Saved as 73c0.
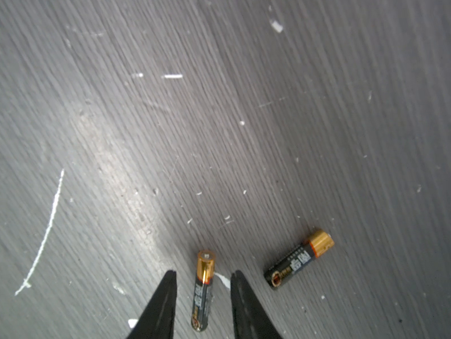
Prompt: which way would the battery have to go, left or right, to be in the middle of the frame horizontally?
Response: left

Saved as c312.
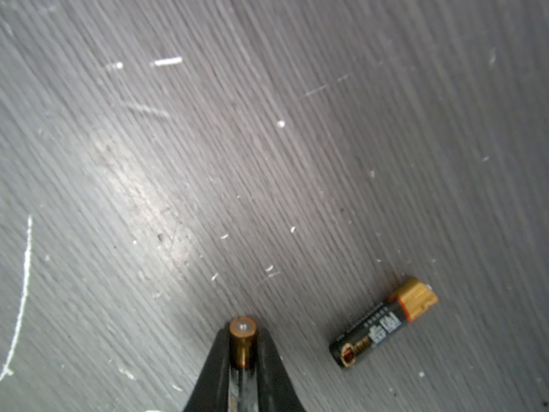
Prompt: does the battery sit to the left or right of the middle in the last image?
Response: right

